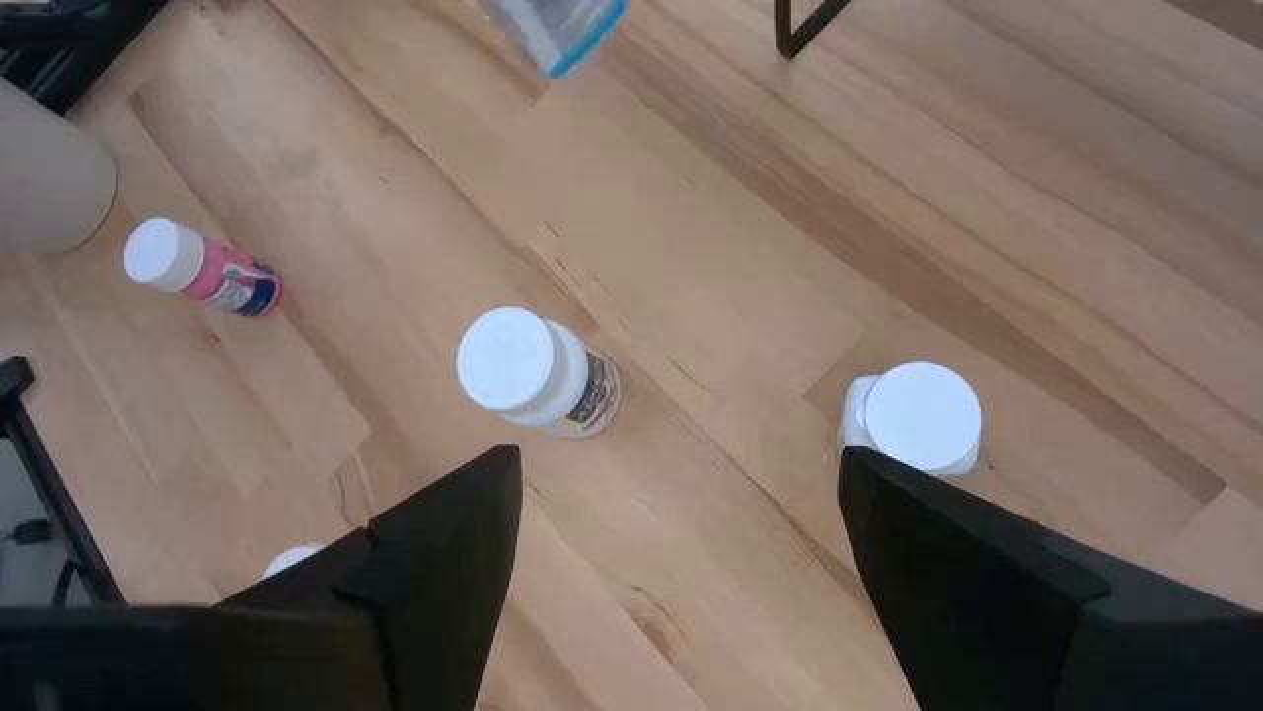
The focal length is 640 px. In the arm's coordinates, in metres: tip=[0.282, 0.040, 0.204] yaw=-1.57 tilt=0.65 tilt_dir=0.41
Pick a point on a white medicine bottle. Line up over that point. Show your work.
White medicine bottle: pixel (533, 374)
Spot straight below the gripper: (777, 499)
Offset right in the picture ≈ -0.088 m
Offset up in the picture ≈ 0.047 m
Picture right, in the arm's axes = (cos(yaw), sin(yaw)) = (cos(-1.57), sin(-1.57)) = (0.001, -1.000)
Picture up, in the arm's axes = (-sin(yaw), cos(yaw)) = (1.000, 0.001)
Move = offset right · picture right + offset up · picture up = -0.088 · (0.001, -1.000) + 0.047 · (1.000, 0.001) = (0.047, 0.088) m
New position = tip + move = (0.282, 0.040) + (0.047, 0.088) = (0.329, 0.128) m
Distance to move = √(0.047² + 0.088²) = 0.100 m
Lined up before the move (within 0.02 m)? 0.100 ≥ 0.02, so no
